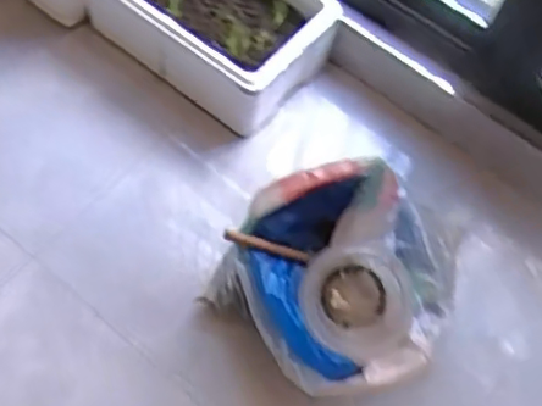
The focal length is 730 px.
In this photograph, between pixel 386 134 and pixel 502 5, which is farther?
pixel 386 134

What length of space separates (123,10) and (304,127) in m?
0.522

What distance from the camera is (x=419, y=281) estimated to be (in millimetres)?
1271

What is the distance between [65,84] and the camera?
151.3 cm

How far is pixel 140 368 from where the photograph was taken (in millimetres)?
1252

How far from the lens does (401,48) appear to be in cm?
163.2

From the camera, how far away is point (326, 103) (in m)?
1.751

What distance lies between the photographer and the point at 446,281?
130.1 cm

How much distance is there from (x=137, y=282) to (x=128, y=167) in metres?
0.244

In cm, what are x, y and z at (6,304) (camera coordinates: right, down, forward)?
(-46.2, 17.7, 126.1)

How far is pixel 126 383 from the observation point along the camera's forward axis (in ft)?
4.067

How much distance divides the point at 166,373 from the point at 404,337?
41.0 centimetres

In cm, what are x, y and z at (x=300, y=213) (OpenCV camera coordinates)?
(4.9, 1.8, 120.6)

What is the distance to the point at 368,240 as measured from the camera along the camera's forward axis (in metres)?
1.246

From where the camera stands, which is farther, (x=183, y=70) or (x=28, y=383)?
(x=183, y=70)

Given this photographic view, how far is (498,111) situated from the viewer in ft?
5.417

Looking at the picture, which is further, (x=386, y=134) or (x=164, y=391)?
(x=386, y=134)

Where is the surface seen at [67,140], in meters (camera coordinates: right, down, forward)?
(-0.406, -0.124, 1.443)

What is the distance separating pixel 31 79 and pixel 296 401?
0.859 meters

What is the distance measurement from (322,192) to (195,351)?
0.357 metres

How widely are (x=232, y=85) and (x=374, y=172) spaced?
416mm

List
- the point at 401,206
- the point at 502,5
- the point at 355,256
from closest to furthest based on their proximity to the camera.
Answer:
the point at 355,256 < the point at 401,206 < the point at 502,5

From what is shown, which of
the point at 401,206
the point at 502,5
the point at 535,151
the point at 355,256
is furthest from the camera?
the point at 535,151
